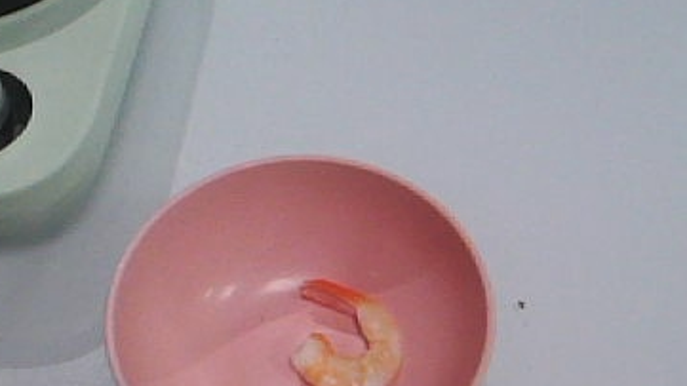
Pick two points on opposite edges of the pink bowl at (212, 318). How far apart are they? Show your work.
Actual size ≈ 13.2 cm
Edges: (107, 324), (491, 324)
Size in pixels = 491 - 107 = 384 px
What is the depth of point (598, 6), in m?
0.487
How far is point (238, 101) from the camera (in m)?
0.458
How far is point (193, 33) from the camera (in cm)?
48.6
